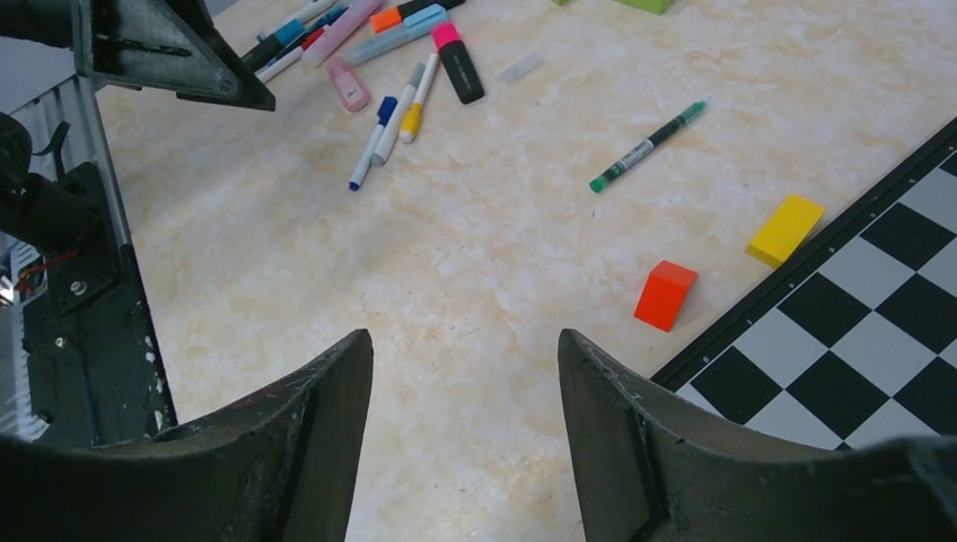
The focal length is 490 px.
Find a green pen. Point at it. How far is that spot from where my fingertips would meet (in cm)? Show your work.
Where the fingertips would meet: pixel (465, 342), depth ≈ 14.9 cm
Green pen: pixel (692, 112), depth ≈ 38.8 cm
Forward = object depth - fingertip depth = 38.8 - 14.9 = 23.9 cm
Right of the fingertips ≈ 17.5 cm
Down from the fingertips ≈ -15.0 cm
Straight-line distance = √(forward² + right² + down²) = √(23.9² + 17.5² + (-15.0)²) = 33.2 cm
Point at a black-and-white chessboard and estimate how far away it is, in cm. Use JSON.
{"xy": [822, 366], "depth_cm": 27.2}
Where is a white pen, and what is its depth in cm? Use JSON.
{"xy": [384, 149], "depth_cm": 44.9}
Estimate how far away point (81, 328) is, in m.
0.448
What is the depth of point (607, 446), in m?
0.097
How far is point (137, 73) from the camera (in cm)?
30.0
